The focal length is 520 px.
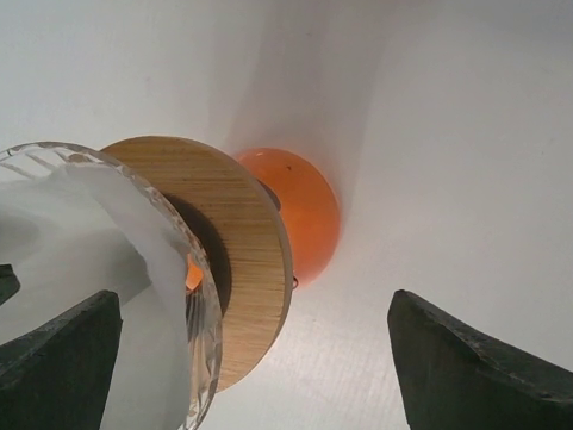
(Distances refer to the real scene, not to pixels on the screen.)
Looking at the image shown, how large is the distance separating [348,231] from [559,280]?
117mm

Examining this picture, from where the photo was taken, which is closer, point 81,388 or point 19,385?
point 19,385

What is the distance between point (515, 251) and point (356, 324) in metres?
0.099

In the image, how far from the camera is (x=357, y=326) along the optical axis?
1.037 feet

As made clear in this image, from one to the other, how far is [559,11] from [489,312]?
0.161 metres

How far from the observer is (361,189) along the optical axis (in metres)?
0.305

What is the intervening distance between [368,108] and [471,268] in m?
0.107

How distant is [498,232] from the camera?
0.946 feet

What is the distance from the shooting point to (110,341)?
0.131 m

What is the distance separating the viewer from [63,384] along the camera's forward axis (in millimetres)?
100

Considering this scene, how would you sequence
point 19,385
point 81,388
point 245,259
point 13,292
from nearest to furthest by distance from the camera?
point 19,385, point 81,388, point 13,292, point 245,259

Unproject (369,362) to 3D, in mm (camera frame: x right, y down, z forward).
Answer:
(51, 92, 317)

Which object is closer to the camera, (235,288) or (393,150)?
(235,288)

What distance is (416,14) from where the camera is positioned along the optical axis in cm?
28.5

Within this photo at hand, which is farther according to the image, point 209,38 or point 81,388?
point 209,38

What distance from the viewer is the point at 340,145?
305 mm

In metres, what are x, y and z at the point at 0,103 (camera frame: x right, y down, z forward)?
(-0.207, -0.081, 0.364)

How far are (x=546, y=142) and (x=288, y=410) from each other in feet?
0.732

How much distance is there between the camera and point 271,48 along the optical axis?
30.8 cm

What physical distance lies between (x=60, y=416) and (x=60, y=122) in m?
0.297

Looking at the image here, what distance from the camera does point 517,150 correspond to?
0.922 feet

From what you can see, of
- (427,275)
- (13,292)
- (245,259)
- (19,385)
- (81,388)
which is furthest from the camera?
(427,275)

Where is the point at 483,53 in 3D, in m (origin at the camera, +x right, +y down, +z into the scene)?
(0.103, -0.085, 0.279)
